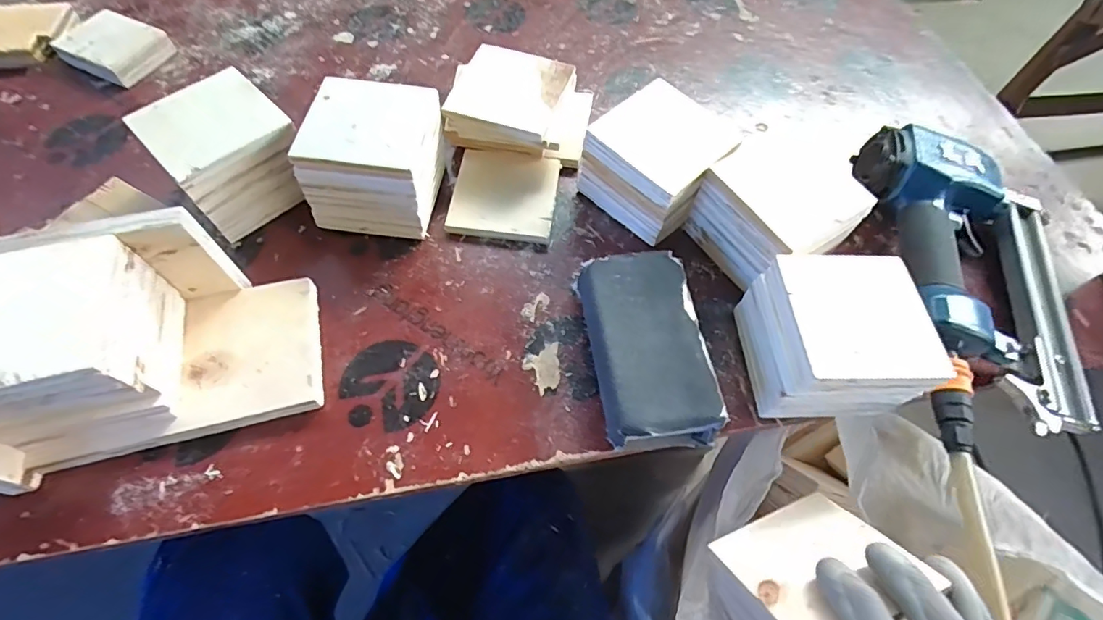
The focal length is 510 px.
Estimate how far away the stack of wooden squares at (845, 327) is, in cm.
36.1
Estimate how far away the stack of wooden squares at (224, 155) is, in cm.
42.2
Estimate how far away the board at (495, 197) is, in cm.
45.5
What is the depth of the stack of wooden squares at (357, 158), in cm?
41.6
